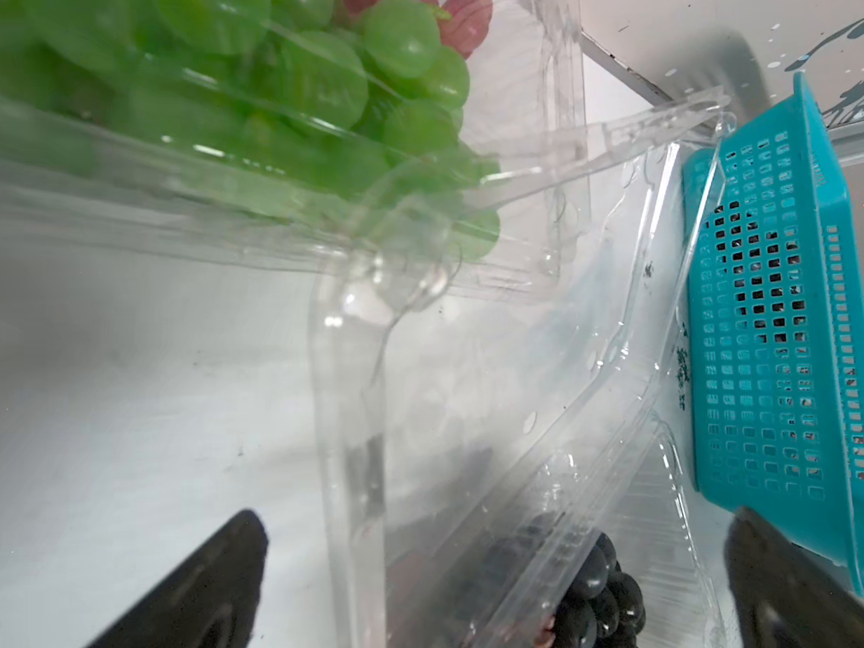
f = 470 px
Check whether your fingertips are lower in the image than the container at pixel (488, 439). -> yes
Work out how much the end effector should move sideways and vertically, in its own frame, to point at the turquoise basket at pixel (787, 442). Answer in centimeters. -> right by 20.3, down by 16.2
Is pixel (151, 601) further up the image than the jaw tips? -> no
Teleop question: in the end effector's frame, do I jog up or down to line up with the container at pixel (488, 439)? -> down
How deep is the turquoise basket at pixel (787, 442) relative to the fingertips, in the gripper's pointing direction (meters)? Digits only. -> 0.175
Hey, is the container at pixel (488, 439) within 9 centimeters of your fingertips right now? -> no
